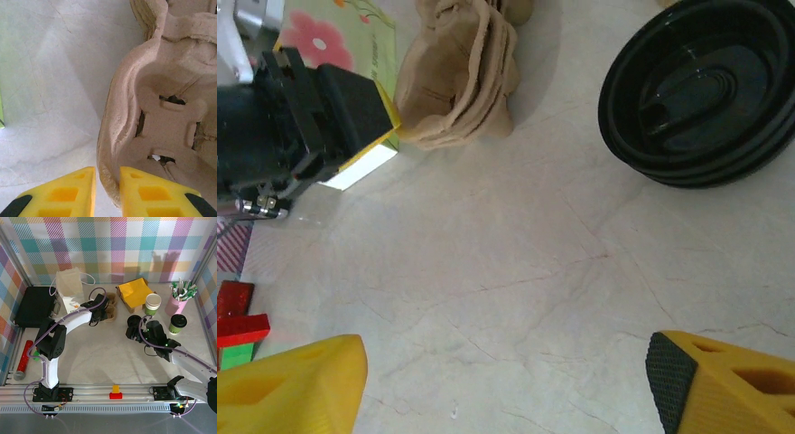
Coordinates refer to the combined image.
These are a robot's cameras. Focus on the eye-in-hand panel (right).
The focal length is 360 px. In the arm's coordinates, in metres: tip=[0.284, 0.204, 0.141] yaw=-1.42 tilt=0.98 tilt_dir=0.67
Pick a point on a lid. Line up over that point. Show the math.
Lid: pixel (705, 100)
Where the gripper would land: (649, 347)
Gap right in the picture: about 0.053 m
Gap up in the picture: about 0.114 m
Picture right, in the arm's axes = (cos(yaw), sin(yaw)) = (cos(-1.42), sin(-1.42)) = (0.150, -0.989)
Picture up, in the arm's axes = (-sin(yaw), cos(yaw)) = (0.989, 0.150)
Move = gap right * picture right + gap up * picture up = 0.053 * (0.150, -0.989) + 0.114 * (0.989, 0.150) = (0.121, -0.035) m
New position = tip + move = (0.284, 0.204) + (0.121, -0.035) = (0.405, 0.169) m
Distance to move = sqrt(0.121^2 + (-0.035)^2) = 0.126 m
Lined up before the move (within 0.02 m)? 0.126 >= 0.02, so no
